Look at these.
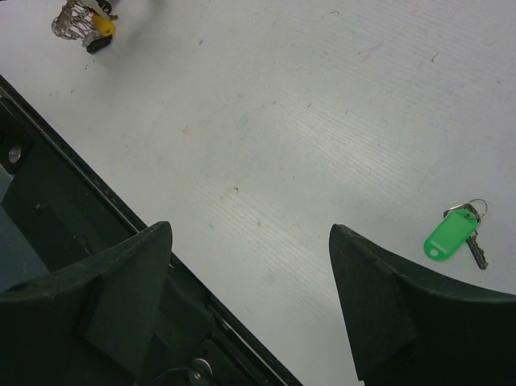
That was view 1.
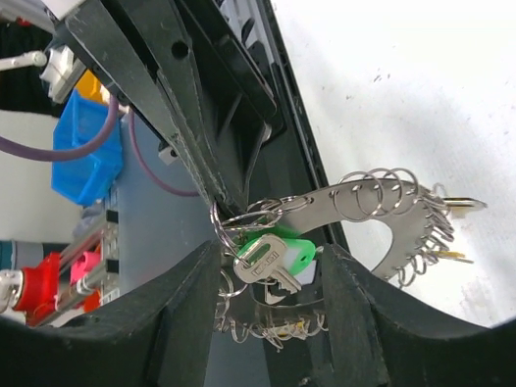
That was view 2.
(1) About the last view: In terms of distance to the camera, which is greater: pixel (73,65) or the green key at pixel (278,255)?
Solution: Pixel (73,65).
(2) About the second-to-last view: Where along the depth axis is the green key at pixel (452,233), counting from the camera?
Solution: About 25.6cm.
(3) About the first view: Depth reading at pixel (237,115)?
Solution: About 35.4cm.
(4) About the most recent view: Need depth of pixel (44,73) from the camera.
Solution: About 145.6cm.
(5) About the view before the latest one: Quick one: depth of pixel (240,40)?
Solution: About 36.2cm.
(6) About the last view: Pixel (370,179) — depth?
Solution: About 16.7cm.
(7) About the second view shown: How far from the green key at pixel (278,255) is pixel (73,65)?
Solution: About 145.3cm.
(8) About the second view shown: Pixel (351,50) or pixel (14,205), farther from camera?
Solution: Pixel (14,205).
